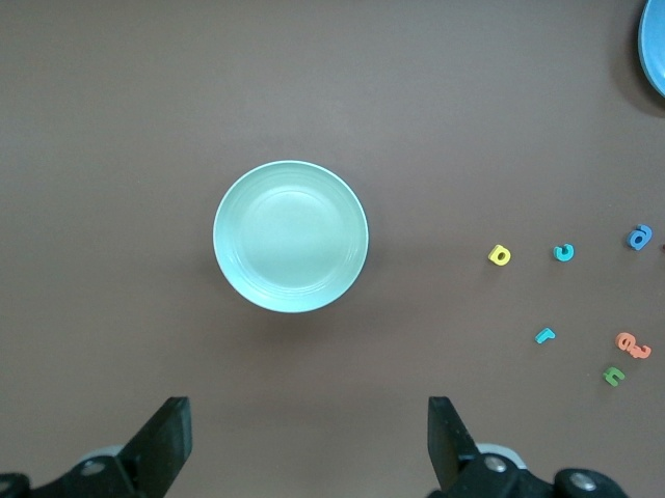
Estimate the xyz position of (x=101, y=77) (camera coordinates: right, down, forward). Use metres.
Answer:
(-0.291, -0.219, 0.495)

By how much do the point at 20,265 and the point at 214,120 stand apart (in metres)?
0.324

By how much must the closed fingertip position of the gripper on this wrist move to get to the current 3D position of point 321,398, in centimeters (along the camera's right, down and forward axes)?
(-1.0, 14.9, 41.9)

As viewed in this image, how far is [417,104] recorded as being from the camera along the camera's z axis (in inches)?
20.33

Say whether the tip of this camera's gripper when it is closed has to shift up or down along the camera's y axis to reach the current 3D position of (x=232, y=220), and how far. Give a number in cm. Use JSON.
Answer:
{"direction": "up", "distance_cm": 10.5}

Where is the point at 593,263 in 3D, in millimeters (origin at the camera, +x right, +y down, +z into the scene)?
(365, 13, 565)

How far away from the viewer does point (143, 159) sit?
1.687 ft

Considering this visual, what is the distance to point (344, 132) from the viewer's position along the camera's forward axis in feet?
1.702

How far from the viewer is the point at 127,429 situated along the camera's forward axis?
57.9 cm

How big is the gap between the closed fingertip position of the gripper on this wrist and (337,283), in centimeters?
37.2

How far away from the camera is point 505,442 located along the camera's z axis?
60.9cm

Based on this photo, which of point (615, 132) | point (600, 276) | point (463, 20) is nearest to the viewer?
point (463, 20)

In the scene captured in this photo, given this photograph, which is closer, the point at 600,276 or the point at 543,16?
the point at 543,16

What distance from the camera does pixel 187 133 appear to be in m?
0.511

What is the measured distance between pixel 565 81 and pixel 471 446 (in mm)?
557

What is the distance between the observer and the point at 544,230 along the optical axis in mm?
553

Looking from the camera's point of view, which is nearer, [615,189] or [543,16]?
[543,16]

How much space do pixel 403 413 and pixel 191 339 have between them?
0.324 meters

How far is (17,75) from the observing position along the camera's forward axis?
0.490 m

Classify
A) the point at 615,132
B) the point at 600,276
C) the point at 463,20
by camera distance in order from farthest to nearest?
the point at 600,276
the point at 615,132
the point at 463,20

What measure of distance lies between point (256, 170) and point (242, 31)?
0.172m

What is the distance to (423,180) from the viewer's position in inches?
21.03

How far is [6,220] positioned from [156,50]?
29.5 cm

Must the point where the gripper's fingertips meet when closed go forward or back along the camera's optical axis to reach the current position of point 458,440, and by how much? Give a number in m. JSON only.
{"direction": "back", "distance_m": 0.048}

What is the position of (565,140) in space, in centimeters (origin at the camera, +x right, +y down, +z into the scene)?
(30.7, -15.1, 53.3)

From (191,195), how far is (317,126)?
18.7 centimetres
